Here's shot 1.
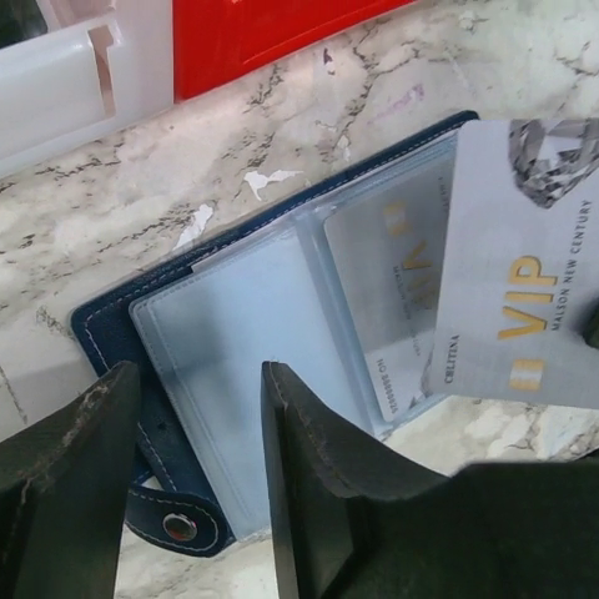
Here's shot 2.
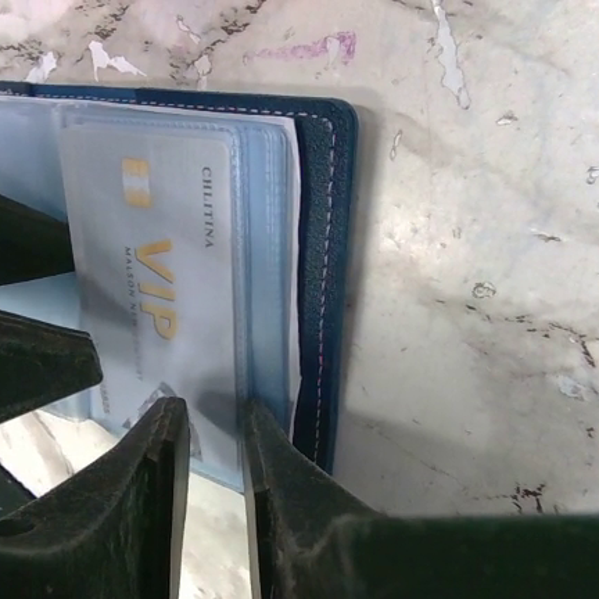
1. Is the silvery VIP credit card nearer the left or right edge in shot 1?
right
